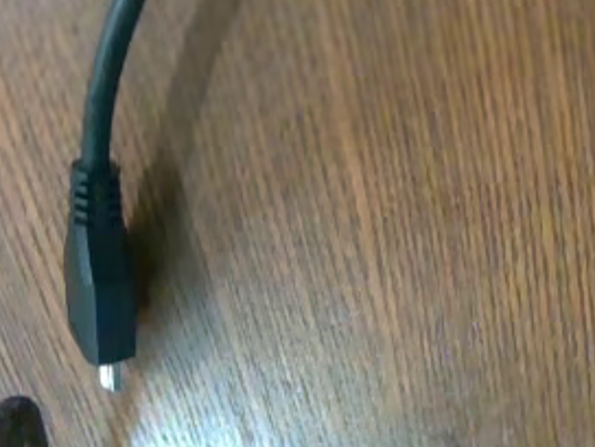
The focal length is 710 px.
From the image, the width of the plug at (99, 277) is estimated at 1.4 centimeters.
